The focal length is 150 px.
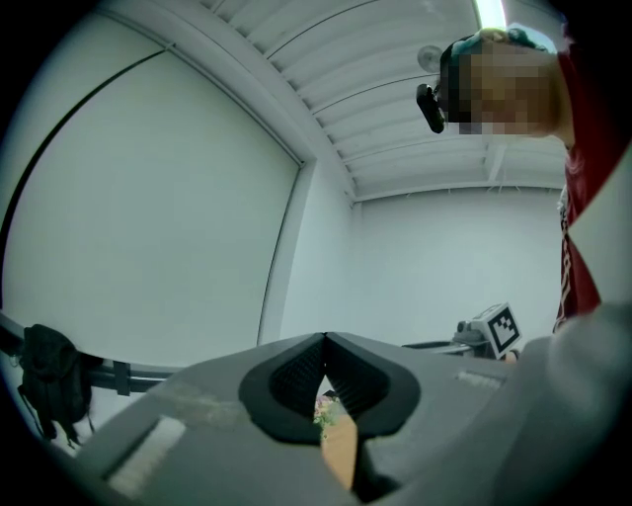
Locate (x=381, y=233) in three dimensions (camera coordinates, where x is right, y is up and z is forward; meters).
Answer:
(0.828, 0.262, 1.839)

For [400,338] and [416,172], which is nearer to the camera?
[400,338]

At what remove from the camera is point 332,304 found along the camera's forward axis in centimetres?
149.6

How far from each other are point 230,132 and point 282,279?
118.1 centimetres

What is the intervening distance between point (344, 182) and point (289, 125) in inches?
37.59

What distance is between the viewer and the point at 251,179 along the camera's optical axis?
3.308ft

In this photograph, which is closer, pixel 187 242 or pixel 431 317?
pixel 187 242

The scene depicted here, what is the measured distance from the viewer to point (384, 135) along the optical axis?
1.27 metres

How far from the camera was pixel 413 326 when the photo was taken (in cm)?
131.7

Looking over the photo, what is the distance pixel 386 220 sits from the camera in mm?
1860

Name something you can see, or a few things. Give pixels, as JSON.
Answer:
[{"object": "table", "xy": [339, 451]}]

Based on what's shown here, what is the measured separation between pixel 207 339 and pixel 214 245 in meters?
0.57

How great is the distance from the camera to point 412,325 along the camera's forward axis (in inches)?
52.20

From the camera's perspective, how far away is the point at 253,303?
99.0 centimetres

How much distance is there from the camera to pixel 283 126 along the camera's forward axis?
3.586 ft

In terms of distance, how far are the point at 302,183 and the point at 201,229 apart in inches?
39.04

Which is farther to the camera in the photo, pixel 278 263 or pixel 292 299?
pixel 278 263

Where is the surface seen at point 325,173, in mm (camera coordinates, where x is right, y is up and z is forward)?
(82, 901, 1543)
